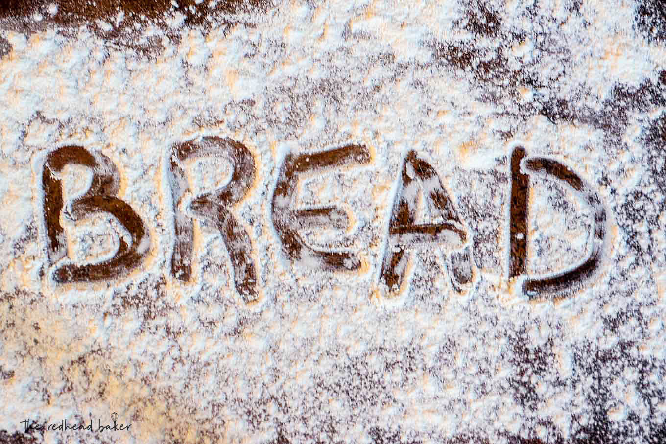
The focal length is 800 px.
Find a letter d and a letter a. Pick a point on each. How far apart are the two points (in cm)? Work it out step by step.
Letter d: at (521, 231), depth: about 42.5 cm
Letter a: at (422, 231), depth: about 42.5 cm
Difference across the image: about 5.2 cm
Depth difference = 42.5 - 42.5 = 0.0 cm
Total distance = sqrt(difference across the image^2 + depth difference^2) = sqrt(5.2^2 + 0.0^2) = 5.2 cm
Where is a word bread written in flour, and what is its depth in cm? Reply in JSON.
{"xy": [309, 217], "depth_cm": 42.7}
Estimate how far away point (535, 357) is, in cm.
42.9
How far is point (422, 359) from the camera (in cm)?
43.0
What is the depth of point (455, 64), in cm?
42.6
